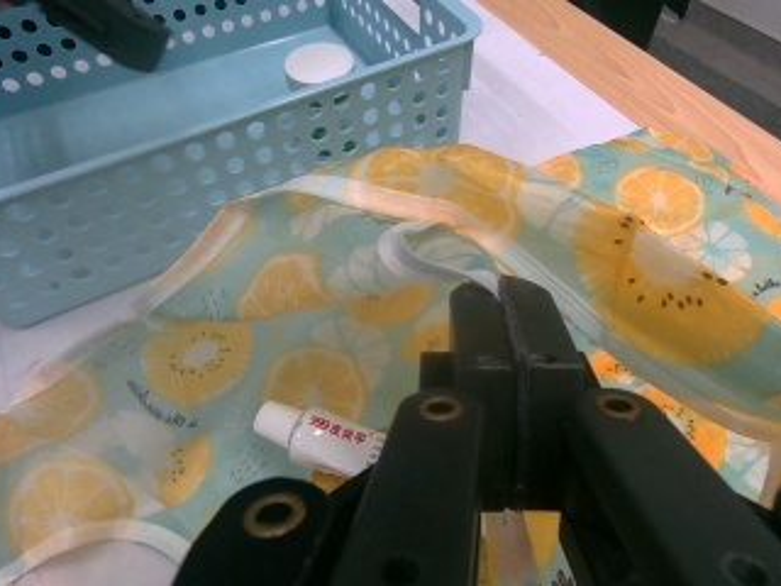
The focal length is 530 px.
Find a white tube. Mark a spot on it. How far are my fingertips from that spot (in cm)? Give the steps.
Where the fingertips would meet: at (489, 323), depth ~ 11.2 cm
White tube: at (320, 438), depth ~ 18.7 cm
Forward = object depth - fingertip depth = 18.7 - 11.2 = 7.5 cm
Right of the fingertips ~ -5.4 cm
Down from the fingertips ~ 4.5 cm
Total distance = sqrt(forward**2 + right**2 + down**2) = sqrt(7.5**2 + (-5.4)**2 + 4.5**2) = 10.3 cm
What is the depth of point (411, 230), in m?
0.15
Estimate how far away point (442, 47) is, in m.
0.27
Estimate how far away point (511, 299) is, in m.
0.10
